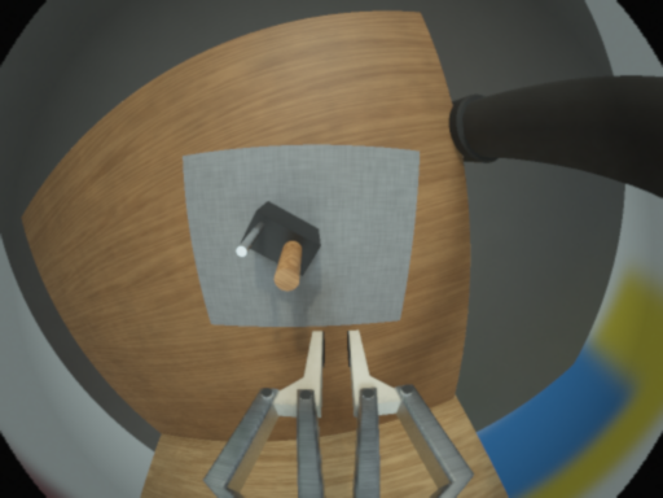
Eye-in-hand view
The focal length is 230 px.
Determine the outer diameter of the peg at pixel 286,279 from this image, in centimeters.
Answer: 1.7 cm.
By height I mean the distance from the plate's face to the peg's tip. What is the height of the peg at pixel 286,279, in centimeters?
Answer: 5.8 cm.
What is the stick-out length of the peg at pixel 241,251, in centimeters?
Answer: 6.3 cm.
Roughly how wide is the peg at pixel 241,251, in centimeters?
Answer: 0.7 cm.
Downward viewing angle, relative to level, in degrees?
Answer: 69 degrees.
